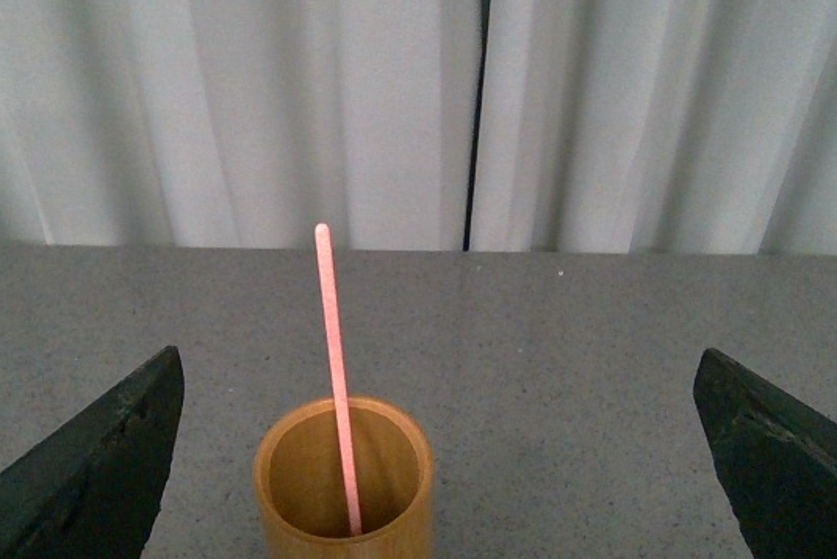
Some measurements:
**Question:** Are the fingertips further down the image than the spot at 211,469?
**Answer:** no

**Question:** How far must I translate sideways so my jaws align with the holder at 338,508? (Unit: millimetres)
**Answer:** left by 28

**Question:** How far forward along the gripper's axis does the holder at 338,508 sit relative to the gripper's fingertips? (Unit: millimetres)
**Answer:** 136

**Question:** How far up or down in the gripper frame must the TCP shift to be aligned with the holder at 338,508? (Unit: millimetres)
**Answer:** down by 227

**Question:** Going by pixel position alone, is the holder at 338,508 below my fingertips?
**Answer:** yes

